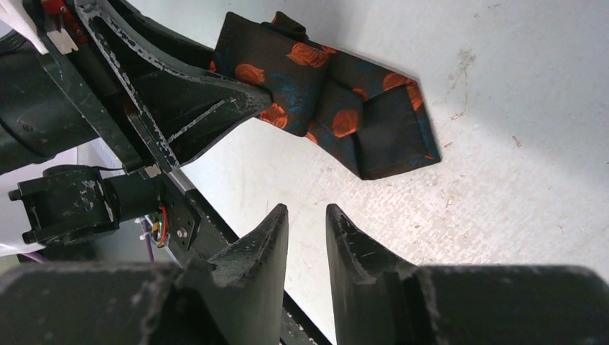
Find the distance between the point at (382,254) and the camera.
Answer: Somewhere near 85 millimetres.
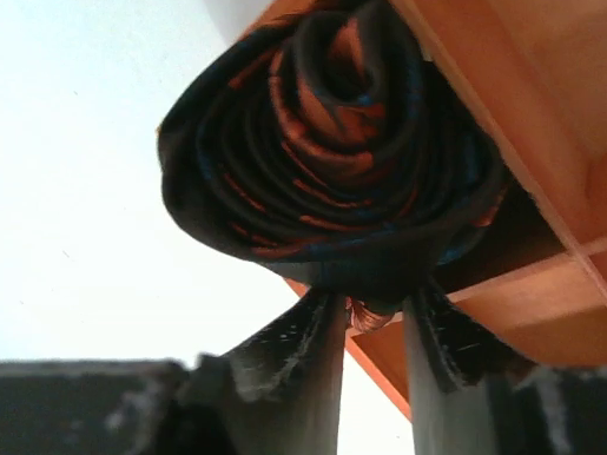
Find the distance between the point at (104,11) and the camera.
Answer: Somewhere near 211 millimetres.
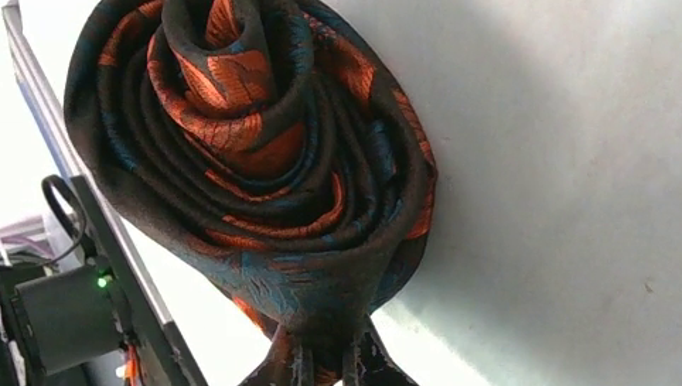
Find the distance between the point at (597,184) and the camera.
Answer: Somewhere near 97 millimetres.
